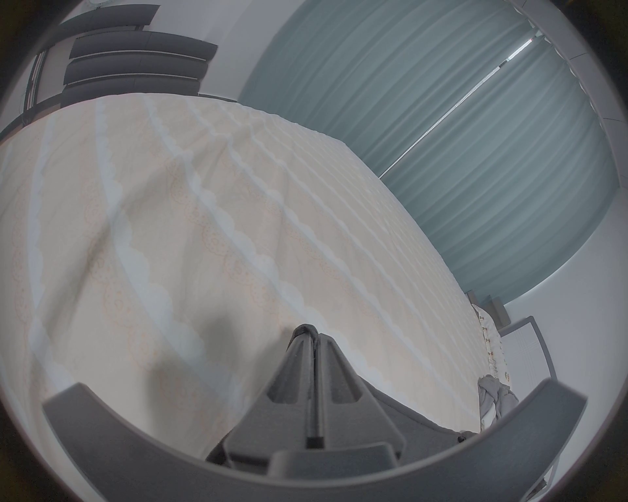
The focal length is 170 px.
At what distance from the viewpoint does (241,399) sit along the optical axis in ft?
0.230

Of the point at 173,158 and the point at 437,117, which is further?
the point at 437,117

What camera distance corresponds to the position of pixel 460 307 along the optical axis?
58.7 cm

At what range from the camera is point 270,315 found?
0.112m

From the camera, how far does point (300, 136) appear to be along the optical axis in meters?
0.427

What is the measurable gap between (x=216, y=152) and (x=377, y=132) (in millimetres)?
1254

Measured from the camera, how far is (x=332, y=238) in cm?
21.6

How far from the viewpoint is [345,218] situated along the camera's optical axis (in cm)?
27.5

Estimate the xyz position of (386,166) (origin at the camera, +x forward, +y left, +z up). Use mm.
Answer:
(1096, -535, 611)

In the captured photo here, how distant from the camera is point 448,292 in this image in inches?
21.40

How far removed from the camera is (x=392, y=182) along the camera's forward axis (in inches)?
44.39

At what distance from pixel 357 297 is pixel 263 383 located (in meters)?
0.128

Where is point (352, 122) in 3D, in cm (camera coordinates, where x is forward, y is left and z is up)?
(105.3, -29.2, 95.6)

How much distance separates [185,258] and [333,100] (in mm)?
1509

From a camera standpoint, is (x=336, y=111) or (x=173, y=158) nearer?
(x=173, y=158)

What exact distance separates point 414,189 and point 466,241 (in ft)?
1.916

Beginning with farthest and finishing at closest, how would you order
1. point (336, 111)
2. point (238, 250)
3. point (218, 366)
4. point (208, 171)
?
point (336, 111) > point (208, 171) > point (238, 250) > point (218, 366)

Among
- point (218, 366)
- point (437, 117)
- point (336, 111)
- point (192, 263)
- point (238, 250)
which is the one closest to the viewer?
point (218, 366)

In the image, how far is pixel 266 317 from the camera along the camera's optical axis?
109 millimetres

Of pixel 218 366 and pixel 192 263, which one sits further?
pixel 192 263

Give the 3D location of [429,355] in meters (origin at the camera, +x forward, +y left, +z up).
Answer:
(0.212, -0.188, -0.168)

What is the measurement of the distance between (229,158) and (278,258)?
5.67 inches

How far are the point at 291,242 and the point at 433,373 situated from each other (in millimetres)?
290
